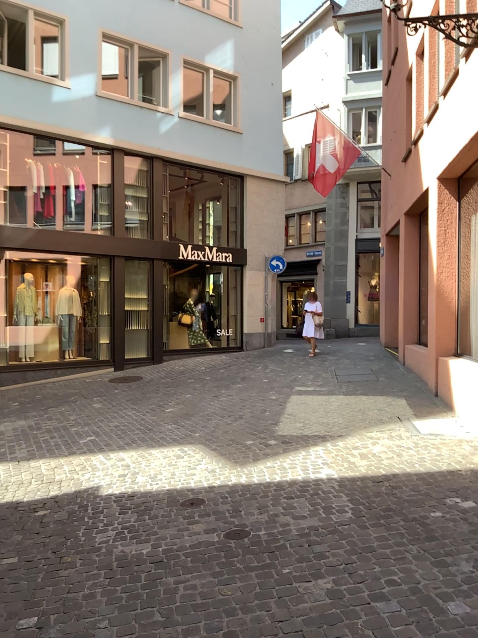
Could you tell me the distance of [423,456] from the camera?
16.1ft

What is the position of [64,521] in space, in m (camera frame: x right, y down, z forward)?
(-1.32, 1.53, 4.00)

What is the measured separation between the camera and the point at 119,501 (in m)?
4.35

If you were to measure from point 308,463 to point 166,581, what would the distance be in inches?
88.3

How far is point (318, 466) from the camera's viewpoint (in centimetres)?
486

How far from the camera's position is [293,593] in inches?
107

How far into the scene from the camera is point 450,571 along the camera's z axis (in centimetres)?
286

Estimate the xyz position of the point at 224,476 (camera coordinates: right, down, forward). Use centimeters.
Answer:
(-14, 144, 483)

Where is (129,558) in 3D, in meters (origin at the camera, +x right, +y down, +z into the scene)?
(-0.68, 1.49, 3.29)

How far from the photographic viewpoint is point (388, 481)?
4.32 metres

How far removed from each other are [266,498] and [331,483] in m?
0.59

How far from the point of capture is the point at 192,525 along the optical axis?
3717 millimetres

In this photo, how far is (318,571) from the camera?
9.66 feet

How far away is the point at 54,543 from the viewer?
3.60m
